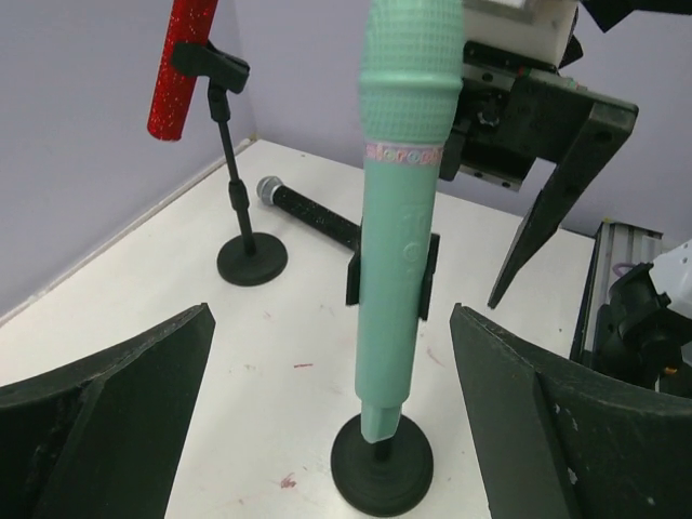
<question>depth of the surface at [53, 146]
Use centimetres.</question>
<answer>59.6 cm</answer>
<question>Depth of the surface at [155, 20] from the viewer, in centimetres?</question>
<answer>66.8 cm</answer>
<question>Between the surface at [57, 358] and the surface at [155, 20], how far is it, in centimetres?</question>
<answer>53.2 cm</answer>
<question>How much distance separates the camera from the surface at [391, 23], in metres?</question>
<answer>0.165 m</answer>
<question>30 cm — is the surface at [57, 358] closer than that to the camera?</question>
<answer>no</answer>
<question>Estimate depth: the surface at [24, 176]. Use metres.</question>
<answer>0.575 m</answer>
